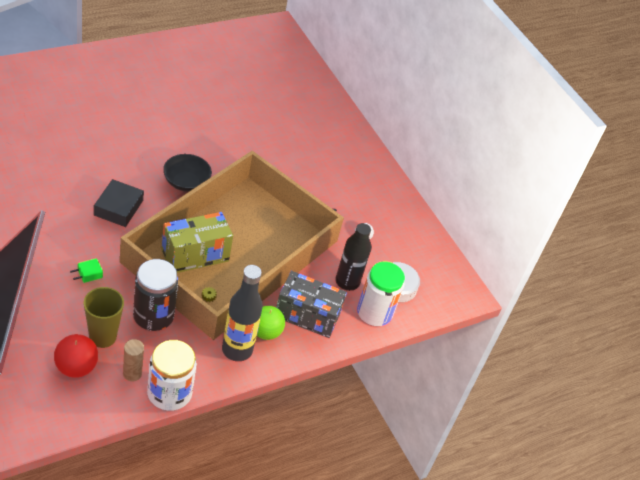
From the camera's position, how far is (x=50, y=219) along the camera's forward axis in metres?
2.078

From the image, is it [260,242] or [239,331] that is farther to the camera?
[260,242]

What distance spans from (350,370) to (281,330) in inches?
36.74

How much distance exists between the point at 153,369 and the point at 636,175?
7.791 ft

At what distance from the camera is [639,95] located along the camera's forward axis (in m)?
3.944

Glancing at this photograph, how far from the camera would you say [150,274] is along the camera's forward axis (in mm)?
1864

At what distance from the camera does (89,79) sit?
7.802 feet

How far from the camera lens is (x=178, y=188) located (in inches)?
85.12

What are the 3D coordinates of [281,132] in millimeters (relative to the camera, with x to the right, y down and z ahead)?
(-89, -250, 2372)

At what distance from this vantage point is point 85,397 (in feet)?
5.971

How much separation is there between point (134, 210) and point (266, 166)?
0.296 m

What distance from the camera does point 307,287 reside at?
198.1 cm

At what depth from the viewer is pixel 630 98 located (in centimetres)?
392.1

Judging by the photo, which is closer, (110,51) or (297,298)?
(297,298)

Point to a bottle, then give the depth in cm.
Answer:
(354,258), 201.6 cm

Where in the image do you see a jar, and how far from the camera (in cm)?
(171,375), 174.9 cm

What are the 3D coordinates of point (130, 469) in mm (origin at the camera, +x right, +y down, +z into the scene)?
(-470, 569, 2533)

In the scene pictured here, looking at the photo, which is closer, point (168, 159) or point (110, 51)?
point (168, 159)

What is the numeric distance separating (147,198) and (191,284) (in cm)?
24.8
